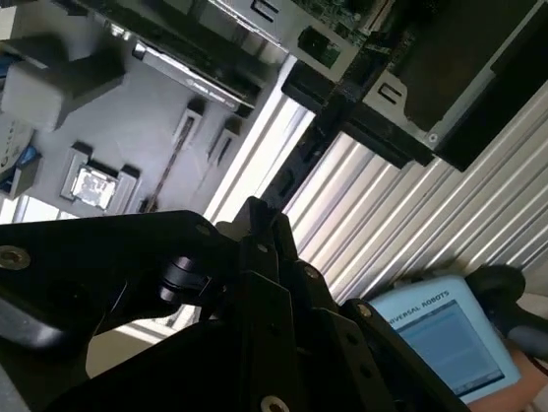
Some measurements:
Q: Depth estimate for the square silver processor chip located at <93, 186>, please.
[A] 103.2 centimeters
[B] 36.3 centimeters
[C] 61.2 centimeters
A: B
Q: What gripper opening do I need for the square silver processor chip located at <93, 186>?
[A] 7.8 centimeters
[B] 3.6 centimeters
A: B
